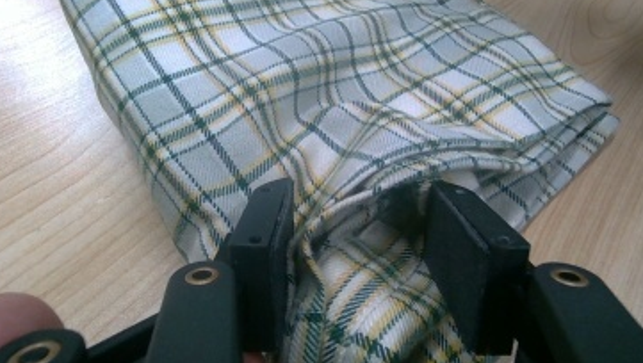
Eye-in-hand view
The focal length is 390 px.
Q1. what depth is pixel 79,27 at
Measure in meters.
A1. 0.116 m

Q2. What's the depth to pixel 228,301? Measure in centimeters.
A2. 6.0 cm

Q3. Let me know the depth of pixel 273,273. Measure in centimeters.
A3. 7.2 cm

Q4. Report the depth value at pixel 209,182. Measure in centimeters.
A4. 8.9 cm

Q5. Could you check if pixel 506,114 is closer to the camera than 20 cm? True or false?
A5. true

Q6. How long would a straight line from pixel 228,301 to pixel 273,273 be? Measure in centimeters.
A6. 1.3 cm

